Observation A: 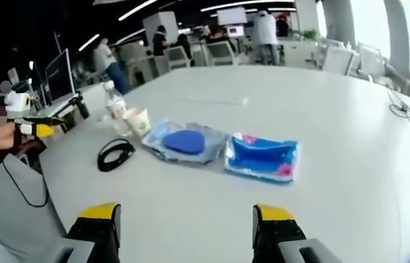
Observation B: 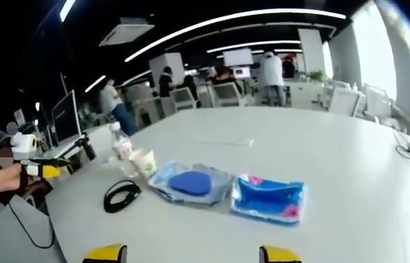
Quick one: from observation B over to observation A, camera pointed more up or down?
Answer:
down
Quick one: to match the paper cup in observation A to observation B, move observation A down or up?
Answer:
down
